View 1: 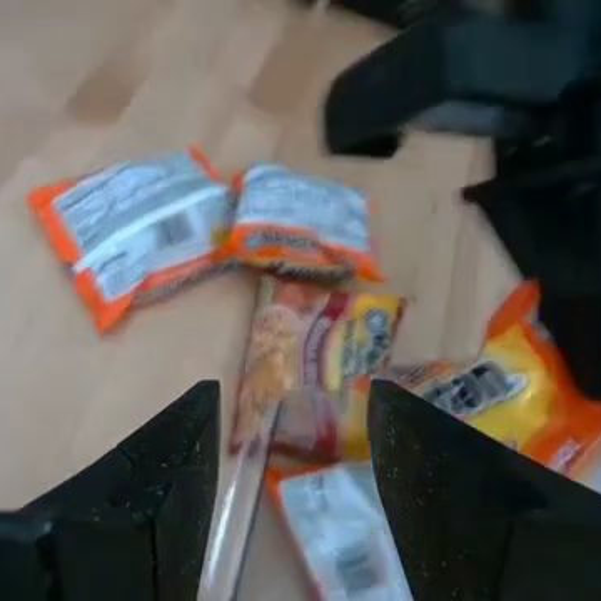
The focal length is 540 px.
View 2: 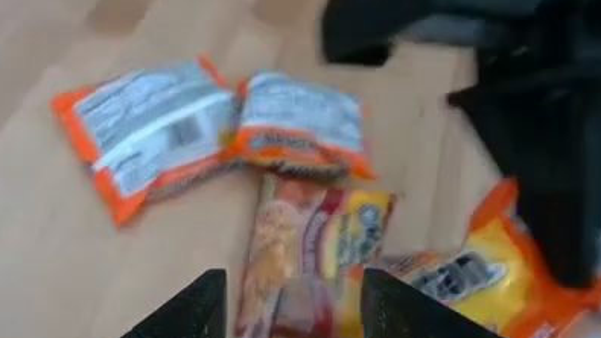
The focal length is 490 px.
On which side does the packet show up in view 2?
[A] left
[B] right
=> A
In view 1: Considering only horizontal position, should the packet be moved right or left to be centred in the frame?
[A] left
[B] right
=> B
